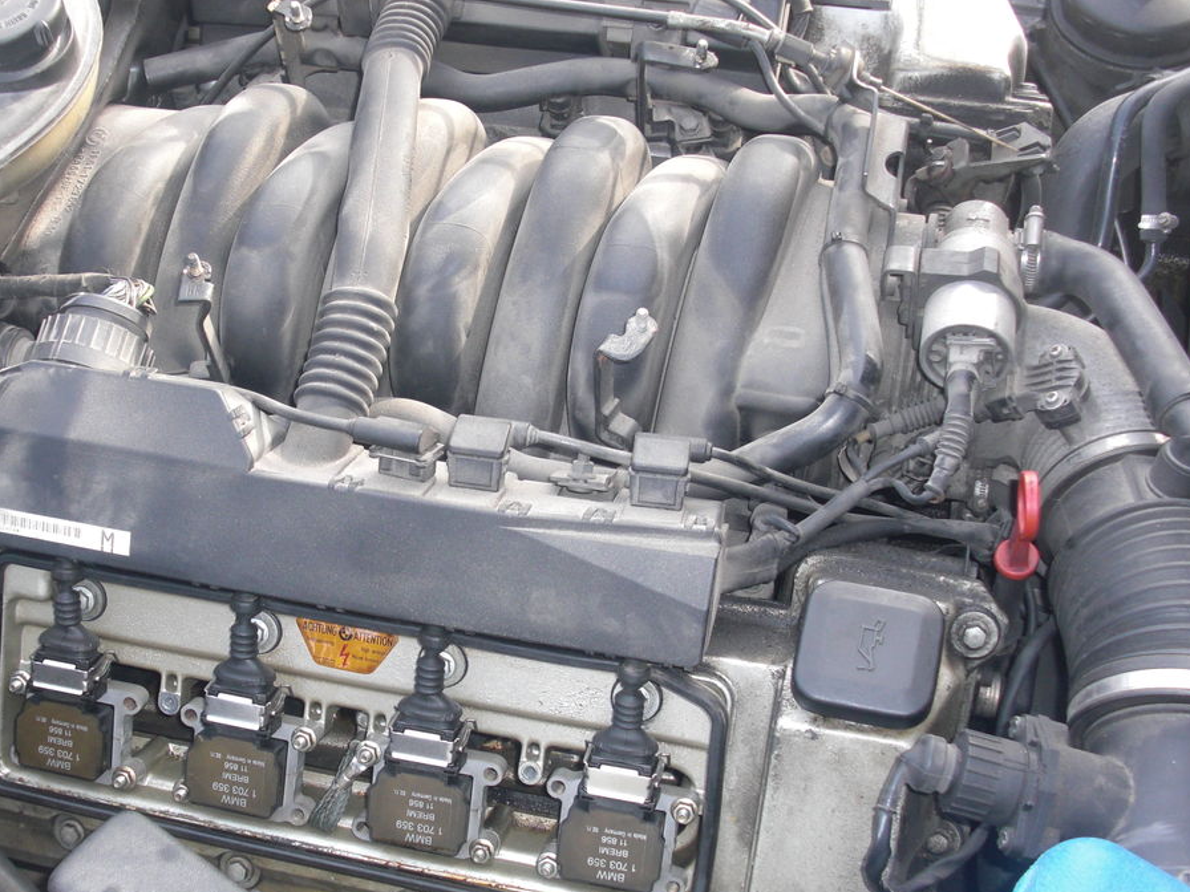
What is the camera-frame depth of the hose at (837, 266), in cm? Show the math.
Opposite edges: (875, 116), (776, 470)
Real span across the line of sight ≈ 19.5 cm
Apparent span = sqrt((875 - 776)^2 + (470 - 116)^2) = 368 px
Focal length ≈ 1770 px
Depth = focal length * real span / apparent span = 1770 * 19.5 / 368 = 93.8 cm
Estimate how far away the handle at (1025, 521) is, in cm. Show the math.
Opposite edges: (1037, 472), (1003, 578)
Real span across the line of sight ≈ 5.2 cm
Apparent span = sqrt((1037 - 1003)^2 + (578 - 472)^2) = 111 px
Depth = focal length * real span / apparent span = 1770 * 5.2 / 111 = 82.9 cm
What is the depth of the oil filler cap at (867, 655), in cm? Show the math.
Opposite edges: (797, 642), (939, 667)
Real span across the line of sight ≈ 6.6 cm
Apparent span = sqrt((939 - 797)^2 + (667 - 642)^2) = 144 px
Depth = focal length * real span / apparent span = 1770 * 6.6 / 144 = 81.1 cm
